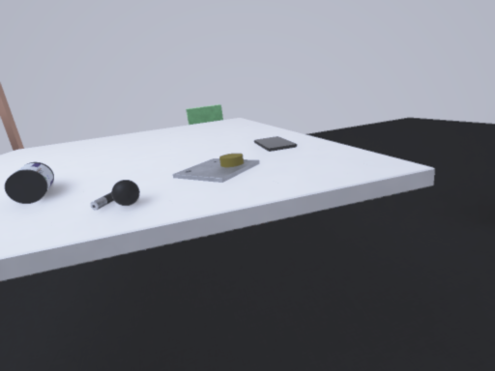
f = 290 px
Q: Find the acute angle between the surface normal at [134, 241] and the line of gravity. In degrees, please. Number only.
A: 90
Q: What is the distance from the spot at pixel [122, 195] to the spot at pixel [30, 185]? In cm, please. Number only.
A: 21.8
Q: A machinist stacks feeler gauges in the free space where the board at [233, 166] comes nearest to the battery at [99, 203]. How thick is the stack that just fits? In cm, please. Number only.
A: 11.2
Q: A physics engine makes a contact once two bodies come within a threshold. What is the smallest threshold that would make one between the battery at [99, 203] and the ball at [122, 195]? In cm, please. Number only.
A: 2.0
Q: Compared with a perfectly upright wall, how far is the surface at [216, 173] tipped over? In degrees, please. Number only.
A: 88
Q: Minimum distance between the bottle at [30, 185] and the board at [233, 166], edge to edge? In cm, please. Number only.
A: 21.9
